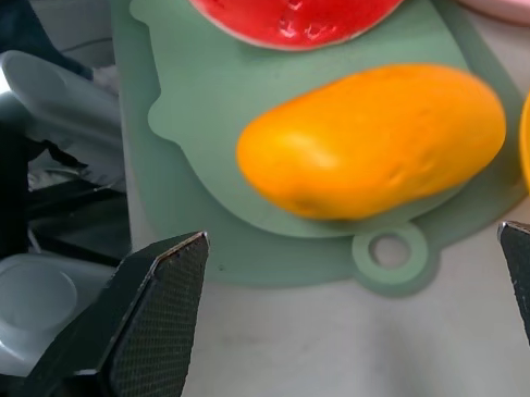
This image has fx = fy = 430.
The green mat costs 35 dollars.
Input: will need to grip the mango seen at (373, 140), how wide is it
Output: 5.7 cm.
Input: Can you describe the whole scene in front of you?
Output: A shiny orange-yellow mango-shaped object lies on green mats on a pale tabletop, with part of a red object at the top edge. Dark gripper fingers reach in from the lower left and the right. Beyond the table on the left are grey and dark objects that are out of focus.
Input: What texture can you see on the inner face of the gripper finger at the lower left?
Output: It has a fine, grid-like texture.
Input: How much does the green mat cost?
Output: The green mat costs 35 dollars.
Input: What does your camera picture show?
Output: It shows a mango-like orange object on green mats on a light table, seen between dark gripper fingers.
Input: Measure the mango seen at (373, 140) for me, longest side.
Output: 10.8 cm.
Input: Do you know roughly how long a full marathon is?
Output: About 42 kilometres.
